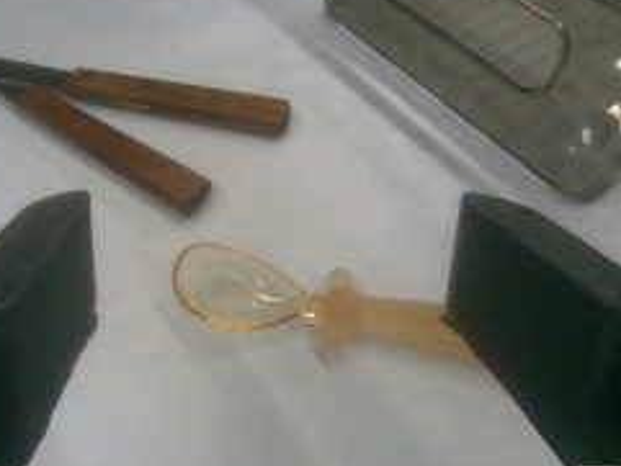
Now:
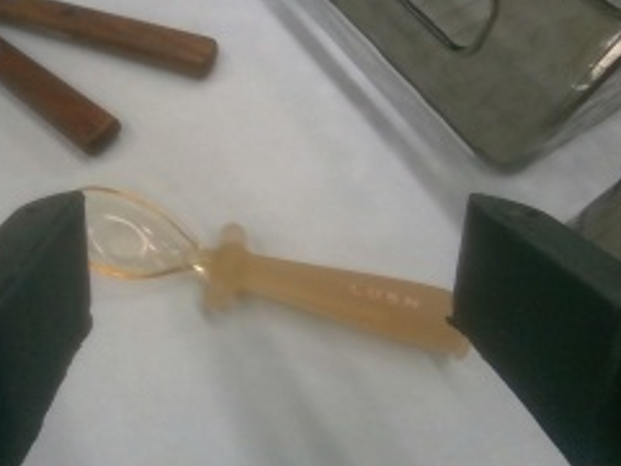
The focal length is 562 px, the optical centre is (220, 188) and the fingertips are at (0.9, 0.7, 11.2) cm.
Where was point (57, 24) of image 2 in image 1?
[137, 97]
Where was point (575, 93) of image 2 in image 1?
out of view
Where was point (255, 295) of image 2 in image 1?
[369, 336]
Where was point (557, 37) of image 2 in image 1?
out of view
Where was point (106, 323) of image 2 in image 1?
[226, 372]
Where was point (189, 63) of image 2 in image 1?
[267, 123]
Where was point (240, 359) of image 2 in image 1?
[358, 401]
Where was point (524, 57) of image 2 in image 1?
[593, 93]
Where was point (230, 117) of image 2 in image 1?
[313, 170]
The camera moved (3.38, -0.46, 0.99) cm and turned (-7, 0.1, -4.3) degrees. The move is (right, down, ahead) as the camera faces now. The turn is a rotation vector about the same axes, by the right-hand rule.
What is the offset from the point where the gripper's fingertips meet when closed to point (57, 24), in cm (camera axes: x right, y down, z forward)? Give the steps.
Match in image 1: (137, 97)
Lens distortion: small
Without the rotation = (137, 97) rotated by (7, -0.1, 4.3) degrees = (143, 19)
Parallax in x = 143 - 57 = 86 px
Pixels from centre = 143 - 220 = -77 px
Depth = (focal length * move right - pixels from centre * move ahead) / parallax = (562 * 3.38 - (-77) * 0.99) / 86 = (1899.56 - (-76.23)) / 86 = 1975.79 / 86 = 23.0 cm
Right of the camera = (x - centre x) * depth / focal length = (57 - 220) * 23.0 / 562 = -6.7 cm
Down from the camera = (y - centre y) * depth / focal length = (24 - 188) * 23.0 / 562 = -6.7 cm
From the fingertips = (right, down, depth) - fingertips = (-6.7, -6.7, 23.0) - (0.9, 0.7, 11.2) = (-7.6, -7.4, 11.8) cm
Between the fingers? no
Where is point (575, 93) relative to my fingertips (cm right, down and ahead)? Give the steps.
Match in image 1: out of view, so can't triangulate
Estimated depth ≈ 15.9 cm
Right of the camera = (x - centre x) * depth / focal length = (575 - 220) * 15.9 / 562 = 10.0 cm
Down from the camera = (y - centre y) * depth / focal length = (93 - 188) * 15.9 / 562 = -2.7 cm
From the fingertips = (right, down, depth) - fingertips = (10.0, -2.7, 15.9) - (0.9, 0.7, 11.2) = (9.1, -3.4, 4.7) cm
Between the fingers? no
